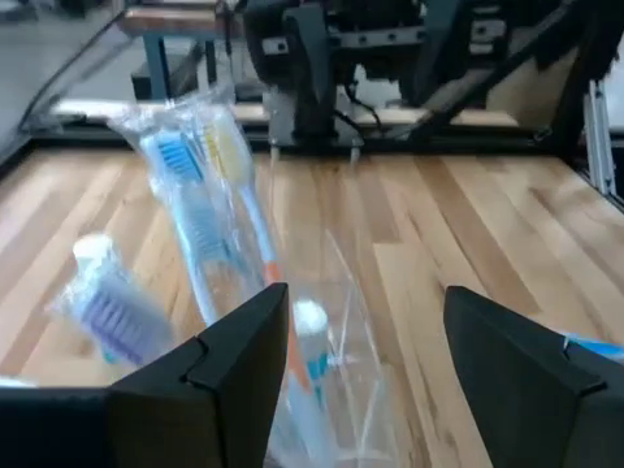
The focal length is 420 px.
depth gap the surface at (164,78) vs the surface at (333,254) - 117.4 centimetres
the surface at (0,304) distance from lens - 34.2 centimetres
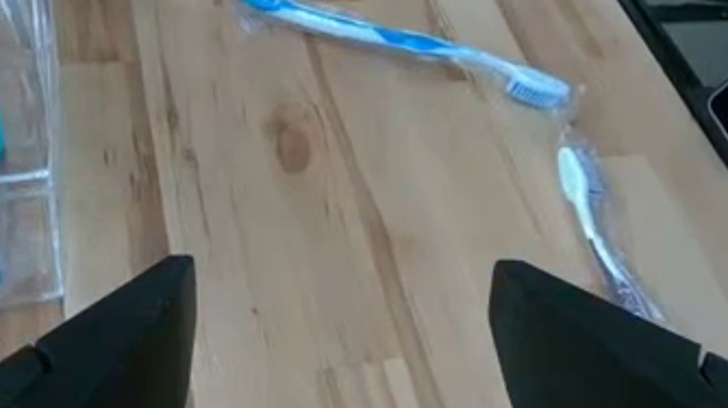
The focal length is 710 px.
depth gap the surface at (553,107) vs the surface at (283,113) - 5.3 centimetres
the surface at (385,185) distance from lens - 34.2 centimetres
